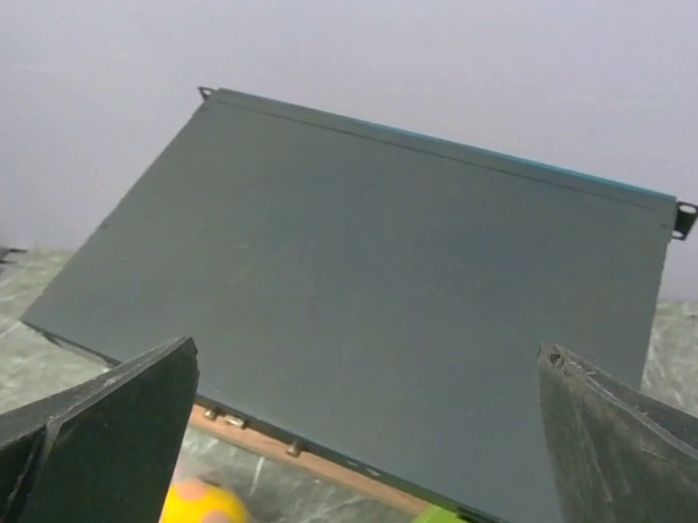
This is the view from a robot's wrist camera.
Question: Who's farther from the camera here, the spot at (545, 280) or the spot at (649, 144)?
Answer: the spot at (649, 144)

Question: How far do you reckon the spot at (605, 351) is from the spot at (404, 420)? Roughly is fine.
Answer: 14 centimetres

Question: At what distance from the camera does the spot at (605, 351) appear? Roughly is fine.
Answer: 37 centimetres

